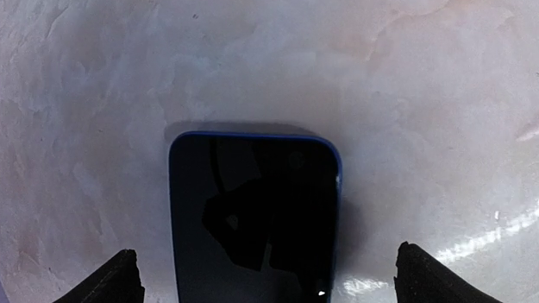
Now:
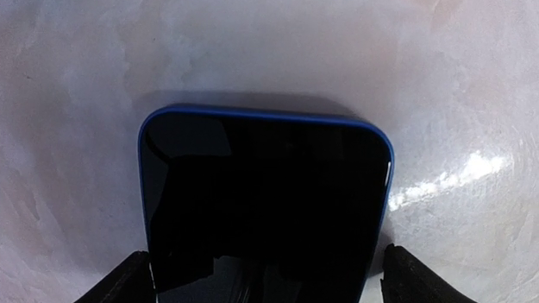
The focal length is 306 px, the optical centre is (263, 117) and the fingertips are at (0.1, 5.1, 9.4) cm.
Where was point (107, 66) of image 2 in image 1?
[153, 123]
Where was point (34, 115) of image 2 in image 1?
[104, 156]
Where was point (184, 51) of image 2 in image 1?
[200, 111]
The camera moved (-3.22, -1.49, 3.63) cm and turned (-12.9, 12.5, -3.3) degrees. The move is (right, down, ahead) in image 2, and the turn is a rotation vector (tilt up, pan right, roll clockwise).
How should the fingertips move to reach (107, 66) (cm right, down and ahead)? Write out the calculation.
Same point in image 1: (153, 123)
Lens distortion: too large to triangulate
Depth ≈ 8.4 cm
Right of the camera ≈ -4.8 cm
Down from the camera ≈ -1.5 cm
Offset = (right, down, depth) - fingertips = (-4.8, -1.5, 8.4) - (0.1, 5.1, 9.4) = (-4.9, -6.6, -1.0) cm
Is that point where the fingertips would close? no
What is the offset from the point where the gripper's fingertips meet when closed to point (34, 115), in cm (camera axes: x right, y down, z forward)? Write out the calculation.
Same point in image 1: (104, 156)
Lens distortion: too large to triangulate
Depth ≈ 8.8 cm
Right of the camera ≈ -8.2 cm
Down from the camera ≈ -0.1 cm
Offset = (right, down, depth) - fingertips = (-8.2, -0.1, 8.8) - (0.1, 5.1, 9.4) = (-8.3, -5.2, -0.6) cm
Is that point where the fingertips would close? no
